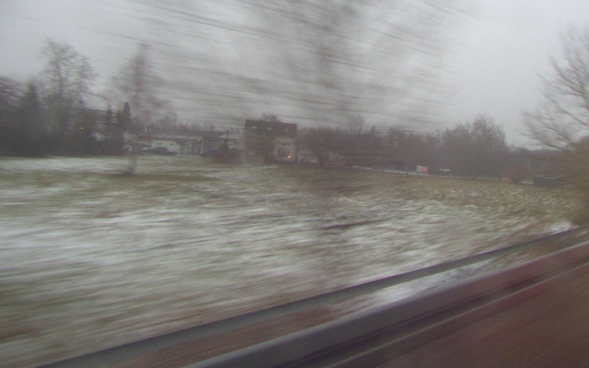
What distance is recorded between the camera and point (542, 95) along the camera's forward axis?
21.1 metres

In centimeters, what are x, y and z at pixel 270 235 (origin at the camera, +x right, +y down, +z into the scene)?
(-92, 196, 1797)

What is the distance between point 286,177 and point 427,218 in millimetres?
20084

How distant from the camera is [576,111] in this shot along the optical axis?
699 inches

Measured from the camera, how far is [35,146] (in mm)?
63958

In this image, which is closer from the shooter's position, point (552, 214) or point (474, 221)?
point (474, 221)

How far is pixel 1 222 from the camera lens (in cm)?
1749

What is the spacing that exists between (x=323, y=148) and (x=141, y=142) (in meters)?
2.93

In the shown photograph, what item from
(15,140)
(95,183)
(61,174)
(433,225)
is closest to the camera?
(433,225)

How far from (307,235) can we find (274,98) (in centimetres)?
1050

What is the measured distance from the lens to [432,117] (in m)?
8.39

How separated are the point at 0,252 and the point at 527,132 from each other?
65.7ft

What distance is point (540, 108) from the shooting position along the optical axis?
2069cm

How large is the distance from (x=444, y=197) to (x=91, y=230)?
3097 cm

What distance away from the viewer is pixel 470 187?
5803cm

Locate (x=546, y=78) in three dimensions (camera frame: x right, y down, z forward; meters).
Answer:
(11.17, -4.47, 18.57)

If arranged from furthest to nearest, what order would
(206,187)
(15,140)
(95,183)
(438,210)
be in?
(15,140), (95,183), (438,210), (206,187)

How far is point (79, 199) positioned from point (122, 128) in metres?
19.5

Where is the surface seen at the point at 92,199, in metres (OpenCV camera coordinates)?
(-10.88, 0.76, 25.10)

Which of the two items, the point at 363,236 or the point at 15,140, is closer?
the point at 363,236

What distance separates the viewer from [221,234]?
57.7 ft

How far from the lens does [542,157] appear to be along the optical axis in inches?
718

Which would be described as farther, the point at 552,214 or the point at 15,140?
the point at 15,140
